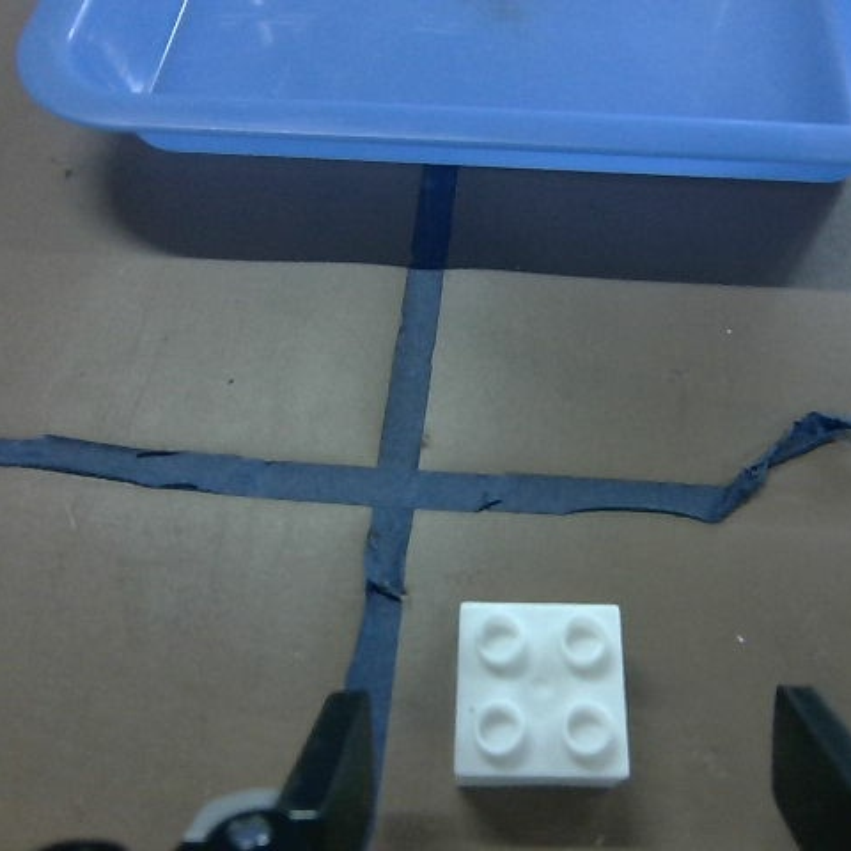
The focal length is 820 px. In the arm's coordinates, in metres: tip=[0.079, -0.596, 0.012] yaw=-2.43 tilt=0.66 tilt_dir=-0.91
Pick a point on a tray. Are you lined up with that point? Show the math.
Tray: at (779, 89)
Where the gripper would land if lowered straight down: (569, 722)
Error right in the image ≈ 0.079 m
Error up in the image ≈ 0.192 m
Image right, in the arm's axes = (cos(yaw), sin(yaw)) = (cos(-2.43), sin(-2.43)) = (-0.757, -0.653)
Image up, in the arm's axes = (-sin(yaw), cos(yaw)) = (0.653, -0.757)
Move = error right · image right + error up · image up = 0.079 · (-0.757, -0.653) + 0.192 · (0.653, -0.757) = (0.066, -0.197) m
Target = tip + move = (0.079, -0.596) + (0.066, -0.197) = (0.145, -0.793) m
Distance to move = √(0.066² + (-0.197)²) = 0.208 m
Lined up (within 0.02 m)? 0.208 ≥ 0.02, so no
